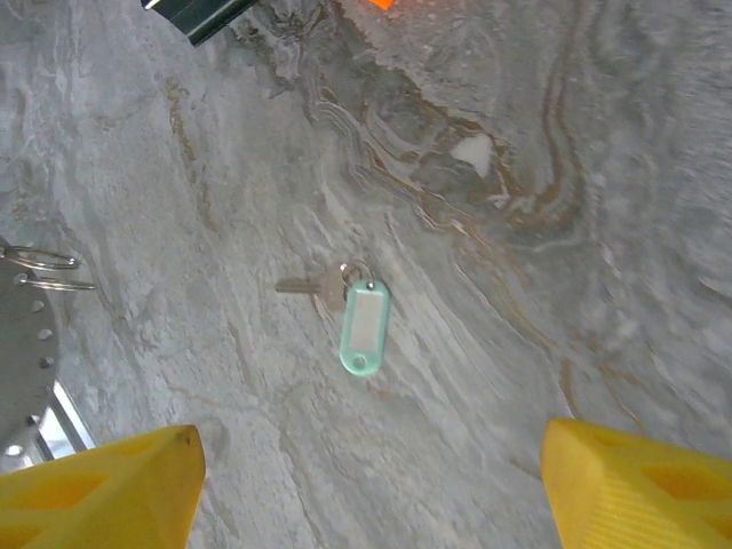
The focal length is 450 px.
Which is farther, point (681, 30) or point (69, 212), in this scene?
point (69, 212)

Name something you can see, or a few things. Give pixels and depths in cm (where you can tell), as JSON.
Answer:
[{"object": "marble table", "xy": [595, 229], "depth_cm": 19.3}, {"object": "keyring", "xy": [365, 324]}]

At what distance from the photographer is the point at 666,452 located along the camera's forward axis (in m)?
0.074

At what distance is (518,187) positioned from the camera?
0.682 ft

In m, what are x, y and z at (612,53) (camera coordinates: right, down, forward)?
(0.110, -0.100, 0.198)

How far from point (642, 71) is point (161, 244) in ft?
0.935

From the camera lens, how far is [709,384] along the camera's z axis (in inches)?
6.68

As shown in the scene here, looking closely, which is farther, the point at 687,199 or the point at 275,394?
the point at 275,394

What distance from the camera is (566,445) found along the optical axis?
8.3 centimetres

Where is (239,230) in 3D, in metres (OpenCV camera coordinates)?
(-0.078, -0.027, 0.271)

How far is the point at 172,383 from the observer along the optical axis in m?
0.278

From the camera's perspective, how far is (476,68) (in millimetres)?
223

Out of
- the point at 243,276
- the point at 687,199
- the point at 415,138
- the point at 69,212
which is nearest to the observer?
the point at 687,199

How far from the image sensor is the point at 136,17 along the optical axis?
13.26 inches

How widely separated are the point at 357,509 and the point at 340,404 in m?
0.051

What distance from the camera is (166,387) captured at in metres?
0.279

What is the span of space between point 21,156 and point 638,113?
0.452 meters

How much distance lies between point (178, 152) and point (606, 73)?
0.256 metres
